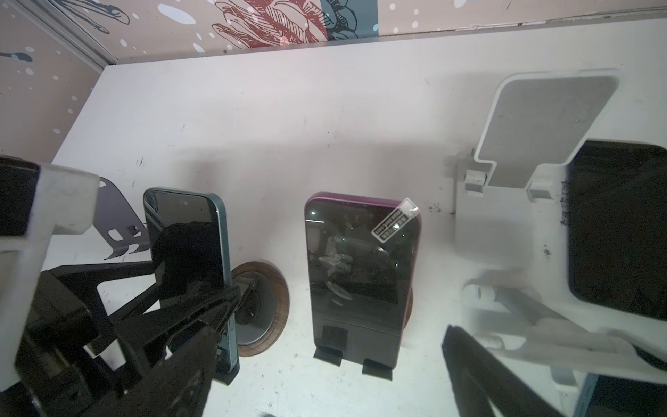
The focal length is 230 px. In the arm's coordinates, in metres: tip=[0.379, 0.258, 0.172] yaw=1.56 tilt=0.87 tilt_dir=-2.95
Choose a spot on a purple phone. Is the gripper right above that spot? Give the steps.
Purple phone: at (360, 270)
Where the gripper would land: (358, 323)
Gap right in the picture ≈ 0.007 m
Gap up in the picture ≈ 0.031 m
Picture right, in the arm's axes = (cos(yaw), sin(yaw)) = (cos(1.56), sin(1.56)) = (0.011, 1.000)
Picture up, in the arm's axes = (-sin(yaw), cos(yaw)) = (-1.000, 0.011)
Move = gap right · picture right + gap up · picture up = 0.007 · (0.011, 1.000) + 0.031 · (-1.000, 0.011) = (-0.031, 0.007) m
Goal = tip + move = (0.379, 0.258) + (-0.031, 0.007) = (0.348, 0.265) m
Length of the move = √((-0.031)² + 0.007²) = 0.032 m
Lined up (within 0.02 m)? 0.032 ≥ 0.02, so no
